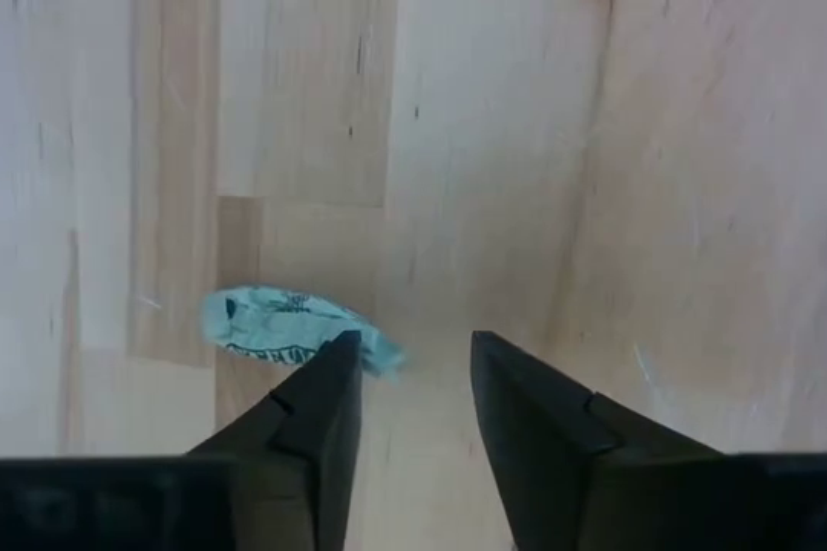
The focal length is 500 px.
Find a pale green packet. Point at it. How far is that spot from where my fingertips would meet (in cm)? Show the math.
Where the fingertips would meet: pixel (428, 357), depth ~ 10.9 cm
Pale green packet: pixel (271, 323), depth ~ 11.7 cm
Ahead = object depth - fingertip depth = 11.7 - 10.9 = 0.8 cm
Right of the fingertips ~ -3.6 cm
Down from the fingertips ~ -0.6 cm
Straight-line distance = sqrt(ahead**2 + right**2 + down**2) = sqrt(0.8**2 + (-3.6)**2 + (-0.6)**2) = 3.7 cm
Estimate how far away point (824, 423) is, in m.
0.100
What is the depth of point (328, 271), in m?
0.122
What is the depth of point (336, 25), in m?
0.113
